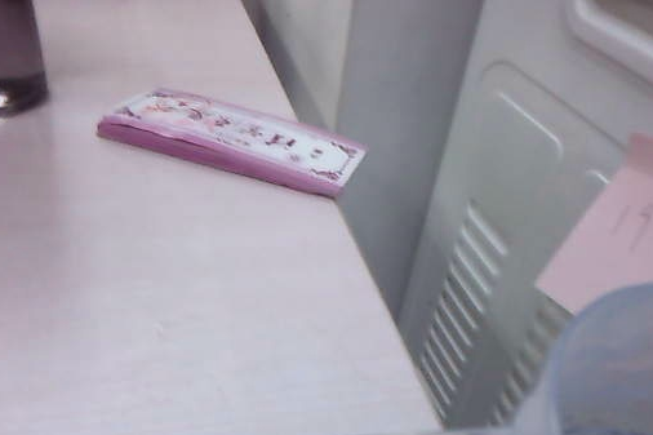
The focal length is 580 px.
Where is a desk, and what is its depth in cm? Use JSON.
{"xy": [141, 346], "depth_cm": 19.9}
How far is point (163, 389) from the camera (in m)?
0.187
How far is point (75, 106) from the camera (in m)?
0.326
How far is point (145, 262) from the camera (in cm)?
23.4
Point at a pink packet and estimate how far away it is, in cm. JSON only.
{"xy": [232, 138], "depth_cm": 30.6}
